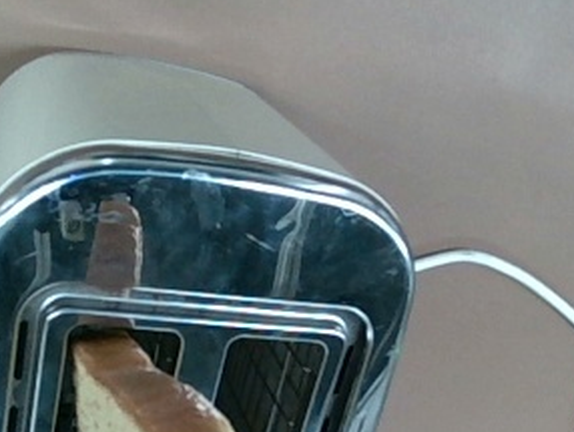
How much more depth does point column 187, row 15 have than point column 97, row 79, in cm? Digits only.
=> 6.5
what's the real distance point column 97, row 79 to point column 165, row 205
(in cm) Digits only.
=> 11.6
does the camera sit more than 30 cm from point column 496, row 342
=> yes
So how far away from us is point column 53, row 189 in this picture, in cm? Digits only.
=> 22.5
farther from camera: point column 165, row 205 or point column 151, row 390?
=> point column 165, row 205
Give me the range from the camera to point column 115, row 352. (in cm) Digits only.
=> 22.5
